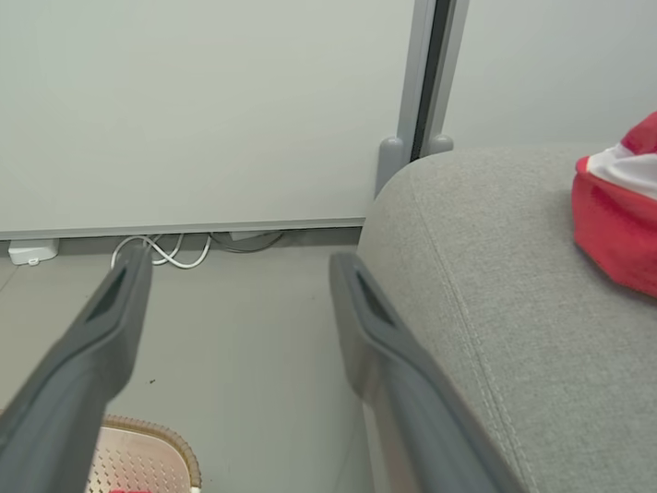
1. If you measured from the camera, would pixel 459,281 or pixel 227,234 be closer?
pixel 459,281
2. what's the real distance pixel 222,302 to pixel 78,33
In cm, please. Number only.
48.6
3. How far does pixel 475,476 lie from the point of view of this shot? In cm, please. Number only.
6.3
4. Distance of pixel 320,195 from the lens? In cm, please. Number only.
83.1
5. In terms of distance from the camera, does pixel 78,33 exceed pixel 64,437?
Yes
